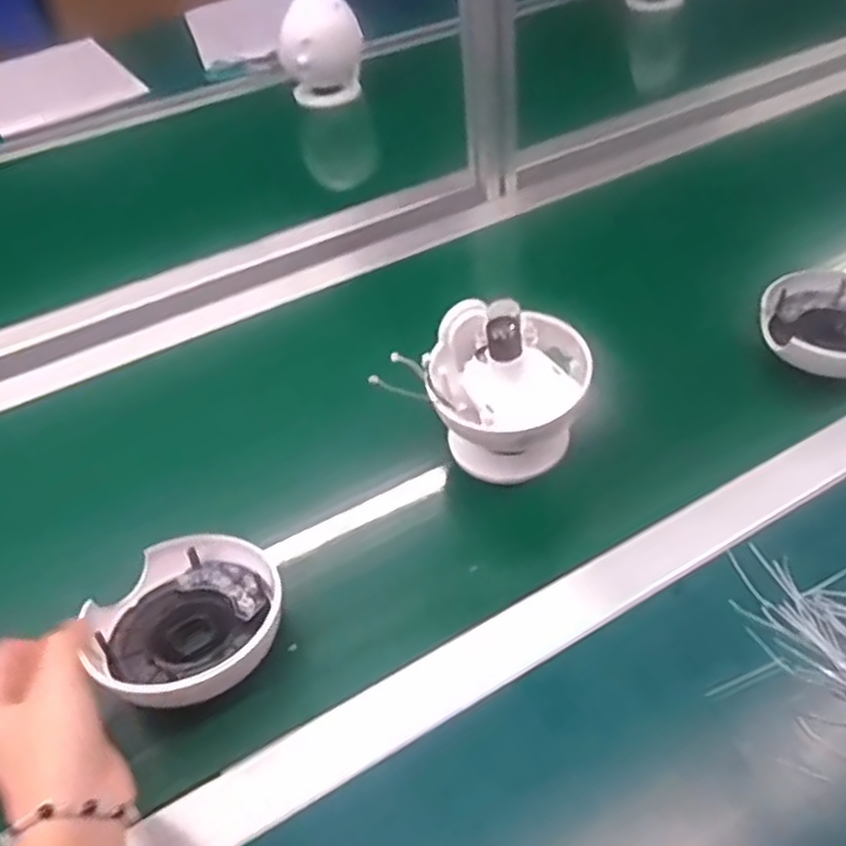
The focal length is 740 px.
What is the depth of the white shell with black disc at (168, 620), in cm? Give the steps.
Opposite edges: (78, 614), (282, 613)
Physical size ≈ 12.8 cm
Apparent size = √((282 − 78)² + (614 − 613)²) = 204 px
Distance from the camera = focal length × physical size / apparent size = 740 × 12.8 / 204 = 46.4 cm
